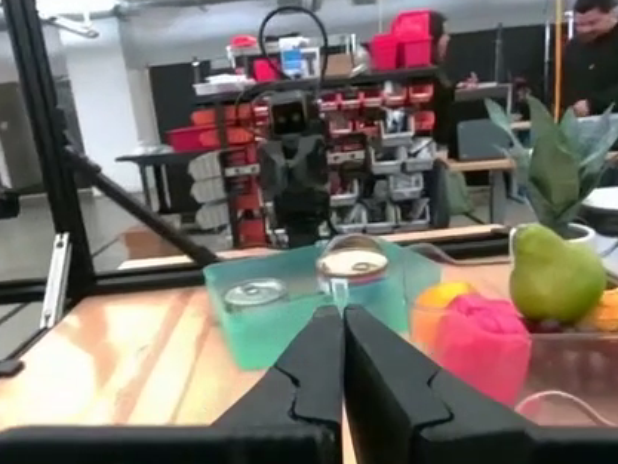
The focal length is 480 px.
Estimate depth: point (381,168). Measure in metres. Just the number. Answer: 2.261
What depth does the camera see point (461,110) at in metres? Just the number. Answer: 2.181
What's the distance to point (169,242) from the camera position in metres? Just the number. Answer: 0.758
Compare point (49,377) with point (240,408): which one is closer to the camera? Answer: point (240,408)
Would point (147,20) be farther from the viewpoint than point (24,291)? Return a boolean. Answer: True
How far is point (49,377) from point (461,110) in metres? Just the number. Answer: 2.046
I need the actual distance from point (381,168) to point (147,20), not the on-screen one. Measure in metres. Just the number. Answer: 3.390
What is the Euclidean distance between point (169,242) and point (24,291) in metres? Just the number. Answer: 0.260
